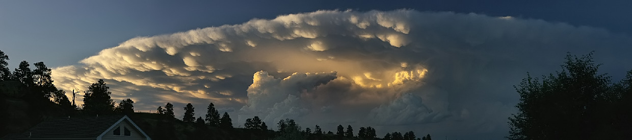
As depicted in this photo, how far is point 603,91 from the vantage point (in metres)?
51.9

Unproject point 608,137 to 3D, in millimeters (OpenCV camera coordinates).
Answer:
(28461, 6515, 45812)

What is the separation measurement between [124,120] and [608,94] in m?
60.2

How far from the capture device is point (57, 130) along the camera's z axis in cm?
6225

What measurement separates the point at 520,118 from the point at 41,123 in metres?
64.2

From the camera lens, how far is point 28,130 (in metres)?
63.9

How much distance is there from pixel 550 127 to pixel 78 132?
5675 centimetres

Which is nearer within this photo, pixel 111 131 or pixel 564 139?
pixel 564 139

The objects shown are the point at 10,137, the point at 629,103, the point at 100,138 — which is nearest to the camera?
the point at 629,103

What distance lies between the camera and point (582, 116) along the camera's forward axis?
50562 millimetres

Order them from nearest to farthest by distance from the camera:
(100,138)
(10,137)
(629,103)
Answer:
(629,103) < (100,138) < (10,137)

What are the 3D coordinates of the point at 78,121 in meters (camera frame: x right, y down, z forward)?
(-32.60, 7.02, 64.62)

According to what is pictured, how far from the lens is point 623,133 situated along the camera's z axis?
4741 cm

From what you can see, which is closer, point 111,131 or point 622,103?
point 622,103

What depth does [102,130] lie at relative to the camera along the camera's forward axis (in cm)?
5975

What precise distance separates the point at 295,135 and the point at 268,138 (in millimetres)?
6243

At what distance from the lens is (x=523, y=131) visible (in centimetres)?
5906

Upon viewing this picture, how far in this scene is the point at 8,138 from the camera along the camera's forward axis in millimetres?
69062

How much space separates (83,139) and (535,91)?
56412 millimetres

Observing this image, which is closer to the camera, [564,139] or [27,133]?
[564,139]

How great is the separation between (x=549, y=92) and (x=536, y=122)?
395cm

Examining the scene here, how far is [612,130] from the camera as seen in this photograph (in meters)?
46.0

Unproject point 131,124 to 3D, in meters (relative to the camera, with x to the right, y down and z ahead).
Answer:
(-25.29, 7.52, 64.69)
